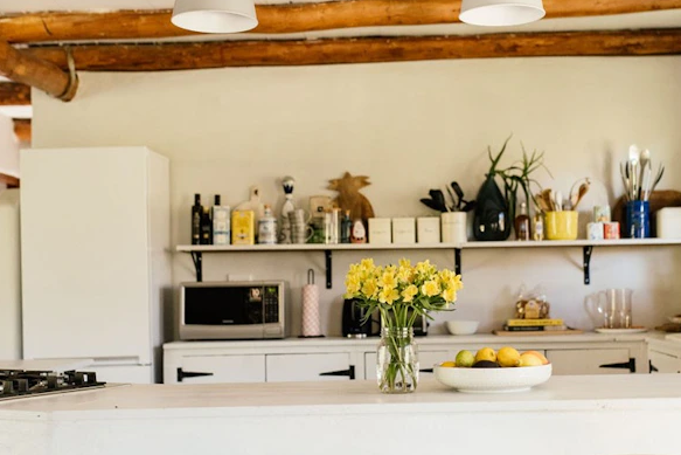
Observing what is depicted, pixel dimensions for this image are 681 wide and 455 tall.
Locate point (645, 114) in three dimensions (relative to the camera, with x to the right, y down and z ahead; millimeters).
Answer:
(1645, -613, 5024)

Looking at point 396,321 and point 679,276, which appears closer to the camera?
point 396,321

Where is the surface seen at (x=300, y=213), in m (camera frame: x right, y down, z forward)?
(-0.20, -0.07, 4.99)

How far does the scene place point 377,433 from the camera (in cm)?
231

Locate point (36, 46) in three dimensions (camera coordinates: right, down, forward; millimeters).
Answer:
(-1621, -970, 5240)

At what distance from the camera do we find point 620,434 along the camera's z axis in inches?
89.8

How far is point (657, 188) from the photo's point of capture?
5035mm

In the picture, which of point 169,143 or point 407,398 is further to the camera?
point 169,143

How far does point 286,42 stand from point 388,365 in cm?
299

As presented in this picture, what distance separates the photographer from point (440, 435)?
2.30 metres

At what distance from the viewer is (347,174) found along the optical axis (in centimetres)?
513

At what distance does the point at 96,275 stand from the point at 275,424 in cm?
263

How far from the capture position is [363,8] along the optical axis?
4478 millimetres

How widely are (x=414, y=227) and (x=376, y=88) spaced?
813 mm

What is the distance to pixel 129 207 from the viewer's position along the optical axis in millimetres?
4725

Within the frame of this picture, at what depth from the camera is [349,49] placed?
16.5ft

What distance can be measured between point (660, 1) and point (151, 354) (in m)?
2.94

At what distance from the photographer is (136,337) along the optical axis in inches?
185

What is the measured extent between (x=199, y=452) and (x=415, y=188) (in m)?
3.00

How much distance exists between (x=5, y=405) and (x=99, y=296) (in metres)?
2.35

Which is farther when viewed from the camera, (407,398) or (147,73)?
(147,73)
